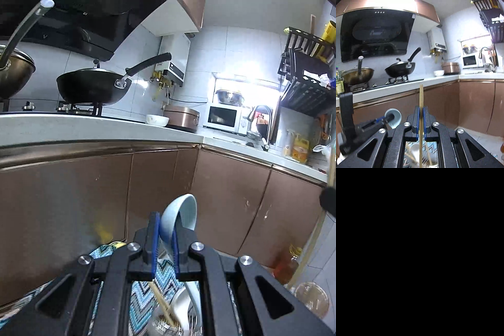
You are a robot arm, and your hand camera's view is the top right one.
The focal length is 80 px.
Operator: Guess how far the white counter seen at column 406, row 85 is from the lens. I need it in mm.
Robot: About 496 millimetres.
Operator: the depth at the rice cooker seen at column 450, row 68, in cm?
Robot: About 125.2 centimetres.
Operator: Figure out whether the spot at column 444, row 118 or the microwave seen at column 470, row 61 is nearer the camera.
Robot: The spot at column 444, row 118.
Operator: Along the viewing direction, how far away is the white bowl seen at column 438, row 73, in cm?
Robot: About 123.3 centimetres.
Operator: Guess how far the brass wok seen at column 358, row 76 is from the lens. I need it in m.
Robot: About 0.472 metres.
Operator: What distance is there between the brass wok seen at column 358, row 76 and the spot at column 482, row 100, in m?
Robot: About 1.173 metres.
